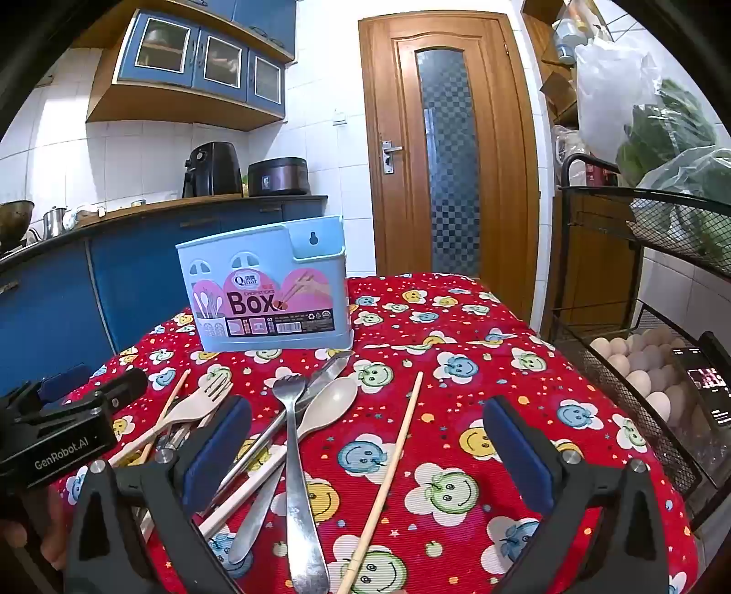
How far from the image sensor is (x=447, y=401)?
0.641 feet

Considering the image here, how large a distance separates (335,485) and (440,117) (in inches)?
59.50

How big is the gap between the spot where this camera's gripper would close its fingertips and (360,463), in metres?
0.05

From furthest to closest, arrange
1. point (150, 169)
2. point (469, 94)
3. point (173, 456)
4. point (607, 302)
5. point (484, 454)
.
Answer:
1. point (469, 94)
2. point (150, 169)
3. point (607, 302)
4. point (484, 454)
5. point (173, 456)

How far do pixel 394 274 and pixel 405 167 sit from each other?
573 mm

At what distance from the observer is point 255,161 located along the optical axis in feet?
4.81

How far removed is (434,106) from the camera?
108.7 cm

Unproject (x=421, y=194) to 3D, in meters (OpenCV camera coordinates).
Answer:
(0.273, -0.613, 1.291)

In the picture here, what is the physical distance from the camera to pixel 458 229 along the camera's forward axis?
1.31 meters

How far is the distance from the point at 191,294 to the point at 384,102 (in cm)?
141.3

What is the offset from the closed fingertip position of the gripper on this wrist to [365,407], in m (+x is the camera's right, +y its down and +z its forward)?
(-0.002, 0.030, 0.071)

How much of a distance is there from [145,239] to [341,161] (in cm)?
113.2

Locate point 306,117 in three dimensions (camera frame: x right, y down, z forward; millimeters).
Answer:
(-346, -1152, 1286)

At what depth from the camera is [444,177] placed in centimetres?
123.1

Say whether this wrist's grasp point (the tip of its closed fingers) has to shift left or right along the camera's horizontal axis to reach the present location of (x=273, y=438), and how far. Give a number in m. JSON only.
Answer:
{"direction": "left", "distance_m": 0.065}

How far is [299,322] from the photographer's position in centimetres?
28.4

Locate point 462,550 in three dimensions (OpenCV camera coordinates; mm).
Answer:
(44, 108, 91)

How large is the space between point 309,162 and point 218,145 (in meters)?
0.62

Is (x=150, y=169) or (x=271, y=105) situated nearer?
(x=150, y=169)

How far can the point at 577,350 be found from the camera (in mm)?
330

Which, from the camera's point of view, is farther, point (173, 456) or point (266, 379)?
point (266, 379)

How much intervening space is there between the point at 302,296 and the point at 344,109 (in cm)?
146.4

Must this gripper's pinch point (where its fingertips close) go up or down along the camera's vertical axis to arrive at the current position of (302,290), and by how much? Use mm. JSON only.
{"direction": "up", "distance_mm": 63}

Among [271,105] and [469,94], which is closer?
[469,94]

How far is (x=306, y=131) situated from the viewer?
132.4cm

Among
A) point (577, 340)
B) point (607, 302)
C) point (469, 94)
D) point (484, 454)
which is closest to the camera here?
point (484, 454)

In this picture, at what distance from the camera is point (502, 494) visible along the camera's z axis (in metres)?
0.12
